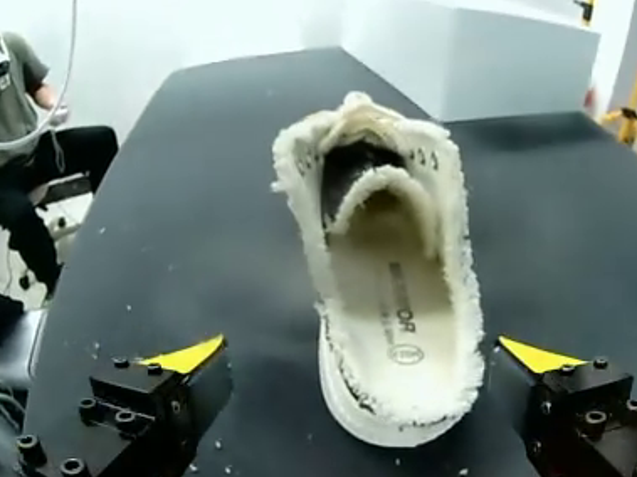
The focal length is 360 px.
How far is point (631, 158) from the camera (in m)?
0.38
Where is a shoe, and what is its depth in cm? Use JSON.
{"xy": [390, 257], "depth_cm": 19.8}
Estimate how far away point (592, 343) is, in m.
0.19
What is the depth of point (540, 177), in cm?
32.8
